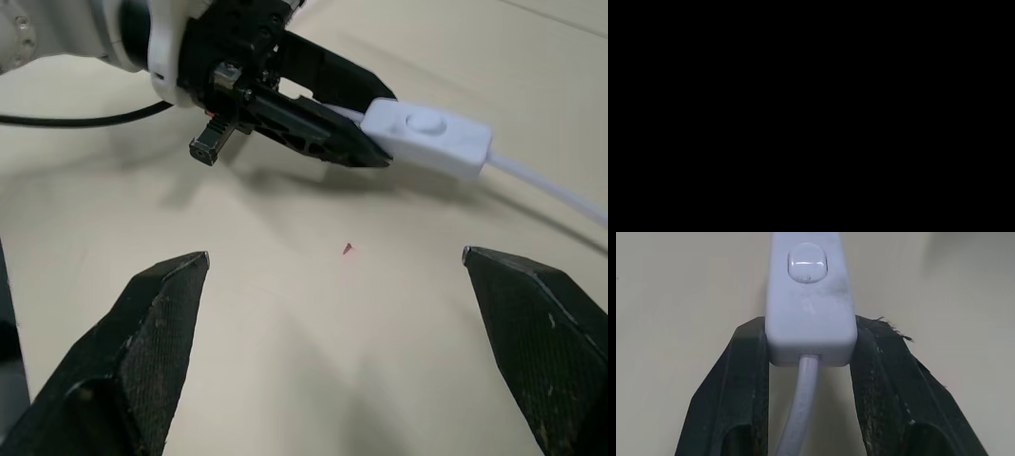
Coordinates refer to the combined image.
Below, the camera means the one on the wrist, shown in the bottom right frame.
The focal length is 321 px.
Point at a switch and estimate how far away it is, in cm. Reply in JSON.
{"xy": [808, 281], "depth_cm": 9.1}
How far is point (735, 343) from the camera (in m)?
0.077
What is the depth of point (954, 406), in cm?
6.1
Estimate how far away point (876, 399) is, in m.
0.070
